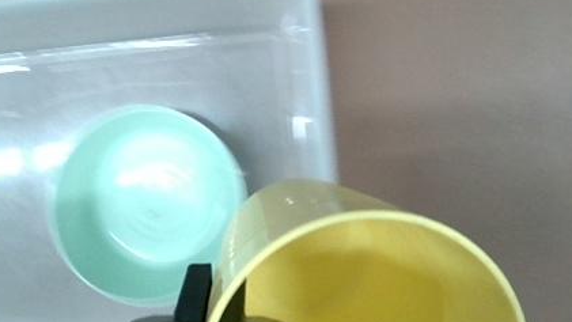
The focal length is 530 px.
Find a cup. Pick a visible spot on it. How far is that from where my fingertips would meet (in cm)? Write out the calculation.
Where the fingertips would meet: pixel (214, 316), depth ≈ 16.4 cm
Cup: pixel (332, 261), depth ≈ 20.3 cm
Ahead = object depth - fingertip depth = 20.3 - 16.4 = 3.9 cm
Right of the fingertips ≈ 4.3 cm
Down from the fingertips ≈ -0.7 cm
Distance = √(ahead² + right² + down²) = √(3.9² + 4.3² + (-0.7)²) = 5.8 cm
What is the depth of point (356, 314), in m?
0.192
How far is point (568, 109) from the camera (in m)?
0.358
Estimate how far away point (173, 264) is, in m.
0.361
